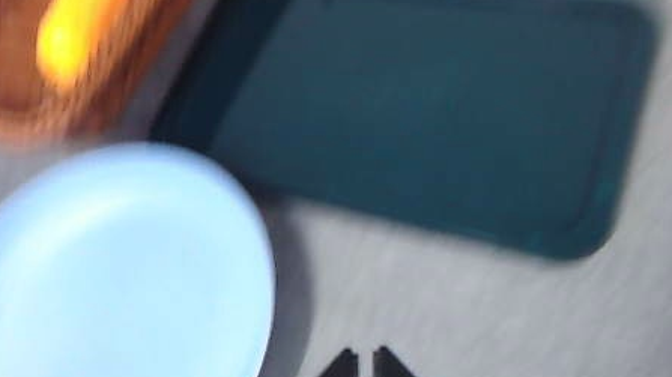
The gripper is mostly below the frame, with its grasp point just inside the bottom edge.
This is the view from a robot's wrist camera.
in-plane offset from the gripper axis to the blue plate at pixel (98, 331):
Left 14.2 centimetres, down 12.4 centimetres.
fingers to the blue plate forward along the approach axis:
21.3 centimetres.
